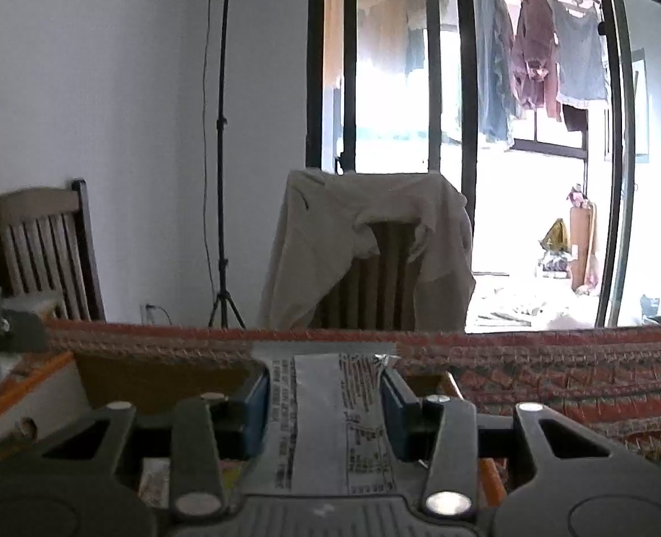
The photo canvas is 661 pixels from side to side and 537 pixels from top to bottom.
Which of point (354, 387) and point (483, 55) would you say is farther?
point (483, 55)

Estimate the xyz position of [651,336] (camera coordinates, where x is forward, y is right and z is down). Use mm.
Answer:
(543, 523, 106)

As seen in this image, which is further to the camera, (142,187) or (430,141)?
(430,141)

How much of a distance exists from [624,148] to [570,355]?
6.560ft

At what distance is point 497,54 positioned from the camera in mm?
2190

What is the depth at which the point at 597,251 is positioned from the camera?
323.9 centimetres

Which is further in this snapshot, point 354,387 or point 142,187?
point 142,187

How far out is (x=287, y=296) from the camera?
3.705 feet

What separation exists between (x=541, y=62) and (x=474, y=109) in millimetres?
969

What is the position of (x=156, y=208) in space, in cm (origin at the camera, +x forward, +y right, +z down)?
(160.9, -69.9, -24.4)

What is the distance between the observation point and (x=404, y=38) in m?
2.097

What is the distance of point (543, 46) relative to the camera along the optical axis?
221.5 cm

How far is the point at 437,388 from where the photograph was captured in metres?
0.316

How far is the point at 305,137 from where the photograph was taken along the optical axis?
1.832 metres

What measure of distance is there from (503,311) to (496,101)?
5.188 feet

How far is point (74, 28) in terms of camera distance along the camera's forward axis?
893 millimetres

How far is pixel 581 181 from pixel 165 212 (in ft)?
11.588
